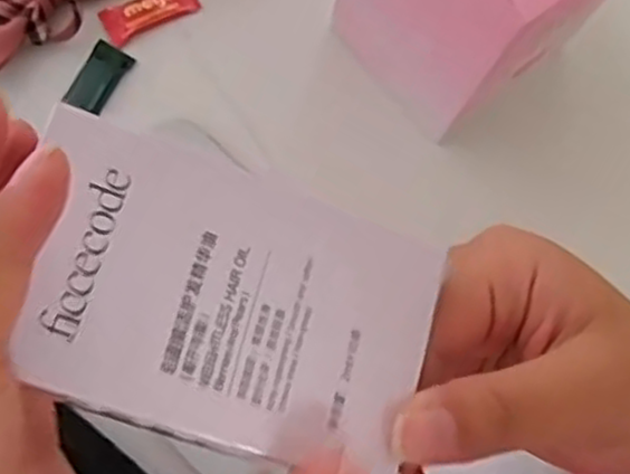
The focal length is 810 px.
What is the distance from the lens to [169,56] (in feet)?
1.797

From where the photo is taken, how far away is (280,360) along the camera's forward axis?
179 millimetres

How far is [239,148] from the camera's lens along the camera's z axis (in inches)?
21.08

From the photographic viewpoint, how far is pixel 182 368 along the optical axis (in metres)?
0.174

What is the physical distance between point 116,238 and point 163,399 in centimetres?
3.6

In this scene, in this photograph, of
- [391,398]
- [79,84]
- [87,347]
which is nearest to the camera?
[87,347]

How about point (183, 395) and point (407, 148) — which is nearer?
point (183, 395)

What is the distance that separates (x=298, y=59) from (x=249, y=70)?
0.116 feet

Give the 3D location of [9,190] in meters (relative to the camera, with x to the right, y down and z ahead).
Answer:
(-0.057, -0.009, 0.147)

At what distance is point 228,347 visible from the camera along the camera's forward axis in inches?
7.05

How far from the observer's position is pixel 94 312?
0.557 ft

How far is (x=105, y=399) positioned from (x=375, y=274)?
0.068m

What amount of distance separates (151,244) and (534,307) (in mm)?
98

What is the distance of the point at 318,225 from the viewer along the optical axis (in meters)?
0.188

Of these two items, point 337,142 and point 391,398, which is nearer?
point 391,398

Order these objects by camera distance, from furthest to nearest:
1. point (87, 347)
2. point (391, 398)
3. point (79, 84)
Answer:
point (79, 84) > point (391, 398) > point (87, 347)

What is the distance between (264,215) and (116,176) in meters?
0.035

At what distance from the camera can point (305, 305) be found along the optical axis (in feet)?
0.603

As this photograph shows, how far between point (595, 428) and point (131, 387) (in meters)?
0.110

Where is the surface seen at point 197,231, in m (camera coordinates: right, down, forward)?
(-0.027, -0.001, 0.182)

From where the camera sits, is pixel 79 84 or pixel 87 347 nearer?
pixel 87 347

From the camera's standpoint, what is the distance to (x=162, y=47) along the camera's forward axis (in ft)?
1.798

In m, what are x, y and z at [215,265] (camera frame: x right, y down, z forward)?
(-0.023, 0.006, 0.182)
